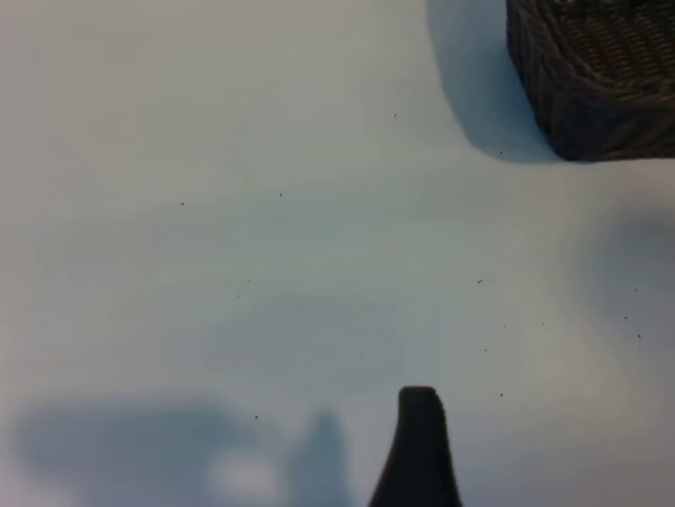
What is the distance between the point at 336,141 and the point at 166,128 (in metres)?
0.12

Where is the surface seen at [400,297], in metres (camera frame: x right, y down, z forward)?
(0.035, 0.036, 0.339)

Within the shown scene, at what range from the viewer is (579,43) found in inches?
17.29

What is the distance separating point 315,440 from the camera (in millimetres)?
295

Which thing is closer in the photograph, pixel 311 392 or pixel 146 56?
pixel 311 392

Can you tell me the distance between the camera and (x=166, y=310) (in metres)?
0.33

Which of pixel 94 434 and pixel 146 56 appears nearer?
pixel 94 434

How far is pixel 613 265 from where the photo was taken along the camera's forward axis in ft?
1.17

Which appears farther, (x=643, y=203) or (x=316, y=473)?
(x=643, y=203)

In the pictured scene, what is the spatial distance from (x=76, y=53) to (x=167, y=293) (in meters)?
0.23

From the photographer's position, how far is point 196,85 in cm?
42.0

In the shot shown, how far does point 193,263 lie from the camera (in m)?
0.34

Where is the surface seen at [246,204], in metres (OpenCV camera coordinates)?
(-0.066, -0.024, 0.368)

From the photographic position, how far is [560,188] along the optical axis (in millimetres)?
385

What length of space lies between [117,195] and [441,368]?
0.24m

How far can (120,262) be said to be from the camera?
34.3cm

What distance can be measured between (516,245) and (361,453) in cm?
16.7

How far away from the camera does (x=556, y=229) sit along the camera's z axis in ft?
1.21

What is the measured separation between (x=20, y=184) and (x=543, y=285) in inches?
13.78

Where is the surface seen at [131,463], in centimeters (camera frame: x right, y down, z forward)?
(-11.1, 11.6, 28.6)

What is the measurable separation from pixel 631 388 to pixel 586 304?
0.05 meters
